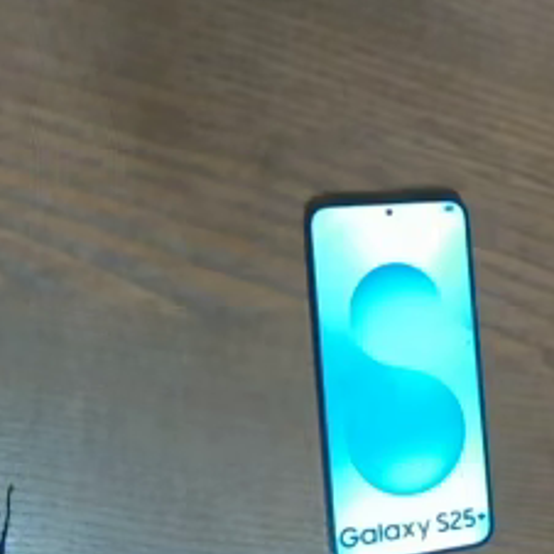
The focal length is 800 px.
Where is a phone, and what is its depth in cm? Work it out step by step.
Location: (388, 241)
Edge pixels: (316, 382), (480, 369)
Size in the image = √((480 - 316)² + (382 - 369)²) = 165 px
Real size ≈ 7.6 cm
Distance from the camera = focal length · real size / size in the image = 800 · 7.6 / 165 = 36.8 cm
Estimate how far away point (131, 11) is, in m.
0.34
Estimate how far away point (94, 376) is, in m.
0.33
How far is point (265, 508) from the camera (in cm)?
34.2
